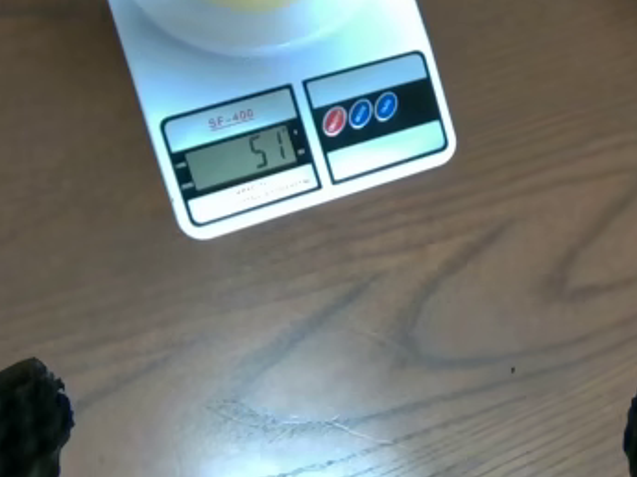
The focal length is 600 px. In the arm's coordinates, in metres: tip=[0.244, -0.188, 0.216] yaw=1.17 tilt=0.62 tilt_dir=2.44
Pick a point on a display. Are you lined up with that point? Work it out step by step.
Display: at (240, 158)
Going straight down, the gripper lands at: (259, 312)
Offset right in the picture ≈ -0.013 m
Offset up in the picture ≈ 0.077 m
Picture right, in the arm's axes = (cos(yaw), sin(yaw)) = (cos(1.17), sin(1.17)) = (0.390, 0.921)
Picture up, in the arm's axes = (-sin(yaw), cos(yaw)) = (-0.921, 0.390)
Move = offset right * picture right + offset up * picture up = -0.013 * (0.390, 0.921) + 0.077 * (-0.921, 0.390) = (-0.076, 0.018) m
New position = tip + move = (0.244, -0.188) + (-0.076, 0.018) = (0.168, -0.170) m
Length of the move = sqrt((-0.076)^2 + 0.018^2) = 0.078 m
Lined up (within 0.02 m)? 0.078 >= 0.02, so no
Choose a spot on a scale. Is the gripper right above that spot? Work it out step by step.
Scale: at (298, 121)
Going straight down, the gripper lands at: (259, 312)
Offset right in the picture ≈ 0.014 m
Offset up in the picture ≈ 0.097 m
Picture right, in the arm's axes = (cos(yaw), sin(yaw)) = (cos(1.17), sin(1.17)) = (0.390, 0.921)
Picture up, in the arm's axes = (-sin(yaw), cos(yaw)) = (-0.921, 0.390)
Move = offset right * picture right + offset up * picture up = 0.014 * (0.390, 0.921) + 0.097 * (-0.921, 0.390) = (-0.084, 0.051) m
New position = tip + move = (0.244, -0.188) + (-0.084, 0.051) = (0.160, -0.137) m
Length of the move = sqrt((-0.084)^2 + 0.051^2) = 0.098 m
Lined up (within 0.02 m)? 0.098 >= 0.02, so no
